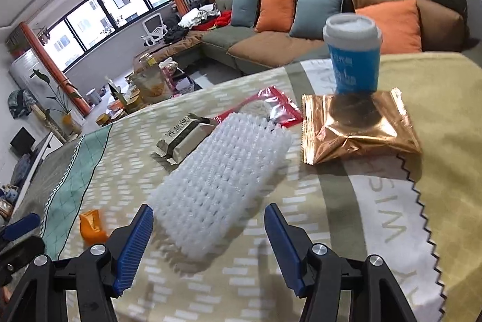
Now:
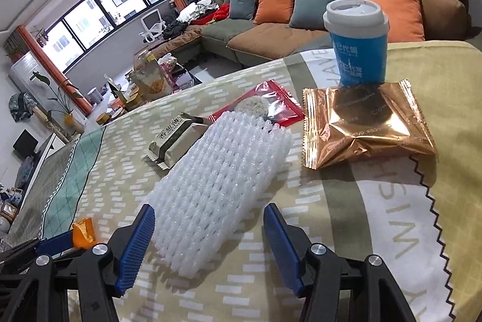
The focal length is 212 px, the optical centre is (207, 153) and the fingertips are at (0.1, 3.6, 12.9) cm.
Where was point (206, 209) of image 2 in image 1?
[215, 197]
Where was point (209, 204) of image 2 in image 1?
[218, 192]
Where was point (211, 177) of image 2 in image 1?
[219, 169]
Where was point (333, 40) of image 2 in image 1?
[331, 51]
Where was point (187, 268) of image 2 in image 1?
[196, 251]
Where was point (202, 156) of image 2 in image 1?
[211, 151]
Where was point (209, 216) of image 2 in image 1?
[218, 203]
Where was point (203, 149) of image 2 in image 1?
[211, 145]
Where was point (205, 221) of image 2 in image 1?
[214, 207]
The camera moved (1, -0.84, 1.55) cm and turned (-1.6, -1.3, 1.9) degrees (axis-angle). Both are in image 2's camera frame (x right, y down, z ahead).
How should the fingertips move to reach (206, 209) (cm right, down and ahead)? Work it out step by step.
In image 1: (215, 197)
Lens distortion: too large to triangulate
Depth ≈ 12.6 cm
Right of the camera = (x - centre x) * depth / focal length = (206 - 207) * 12.6 / 212 = -0.1 cm
Down from the camera = (y - centre y) * depth / focal length = (209 - 153) * 12.6 / 212 = 3.3 cm
From the fingertips = (right, down, depth) - fingertips = (-0.1, 3.3, 12.6) - (0.1, 3.6, 12.9) = (-0.2, -0.3, -0.3) cm
Is that point where the fingertips would close? yes
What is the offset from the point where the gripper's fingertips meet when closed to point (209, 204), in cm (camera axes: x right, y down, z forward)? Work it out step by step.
In image 1: (218, 192)
Lens distortion: small
Corrected for the turn = (218, 192) rotated by (1.6, 1.3, -1.9) degrees = (224, 186)
Shift in y = 186 - 204 = -18 px
Pixels from centre = 186 - 153 = 33 px
Depth = (focal length * move down - pixels from centre * move ahead) / shift = (212 * (-0.84) - 33 * 1.55) / (-18) = (-178.08 - 51.15) / (-18) = -229.23 / (-18) = 12.7 cm
Right of the camera = (x - centre x) * depth / focal length = (209 - 207) * 12.7 / 212 = 0.1 cm
Down from the camera = (y - centre y) * depth / focal length = (204 - 153) * 12.7 / 212 = 3.1 cm
From the fingertips = (right, down, depth) - fingertips = (0.1, 3.1, 12.7) - (0.1, 3.6, 12.9) = (0.0, -0.5, -0.2) cm
Is that point where the fingertips would close? yes
